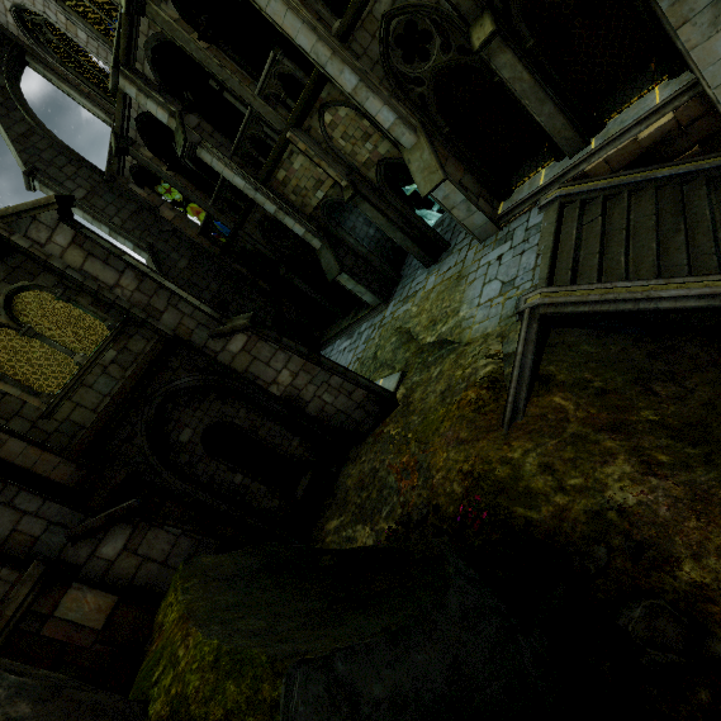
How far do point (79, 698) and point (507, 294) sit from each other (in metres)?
9.73

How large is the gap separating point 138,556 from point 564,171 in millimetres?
12434

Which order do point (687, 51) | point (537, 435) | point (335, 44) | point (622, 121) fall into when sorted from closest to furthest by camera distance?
1. point (537, 435)
2. point (687, 51)
3. point (622, 121)
4. point (335, 44)

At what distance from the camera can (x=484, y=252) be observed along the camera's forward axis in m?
12.1

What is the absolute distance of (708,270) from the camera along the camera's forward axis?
23.8 ft

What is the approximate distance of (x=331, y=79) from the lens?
11.0 metres

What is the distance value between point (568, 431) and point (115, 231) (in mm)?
19140

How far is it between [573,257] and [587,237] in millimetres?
793

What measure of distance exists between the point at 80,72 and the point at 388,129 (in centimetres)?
1660

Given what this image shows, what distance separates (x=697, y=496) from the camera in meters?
5.14

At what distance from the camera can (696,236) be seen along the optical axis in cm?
788

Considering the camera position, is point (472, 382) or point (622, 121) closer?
point (472, 382)

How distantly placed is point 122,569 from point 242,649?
4197 mm

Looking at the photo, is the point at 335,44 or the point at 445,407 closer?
the point at 445,407

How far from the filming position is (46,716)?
9.87 ft

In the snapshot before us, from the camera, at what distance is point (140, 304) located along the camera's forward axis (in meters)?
8.80

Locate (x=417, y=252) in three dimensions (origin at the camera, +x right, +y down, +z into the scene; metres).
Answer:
(2.14, -3.99, 14.93)

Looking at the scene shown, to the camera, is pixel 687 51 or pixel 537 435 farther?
pixel 687 51

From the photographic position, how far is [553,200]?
1038cm

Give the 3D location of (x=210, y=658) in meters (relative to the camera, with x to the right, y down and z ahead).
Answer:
(-1.21, 2.42, 3.35)

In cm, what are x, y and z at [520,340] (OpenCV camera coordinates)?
(327, -42, 816)

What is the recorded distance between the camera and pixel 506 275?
1036 centimetres

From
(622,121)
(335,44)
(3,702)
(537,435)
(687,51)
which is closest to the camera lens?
(3,702)
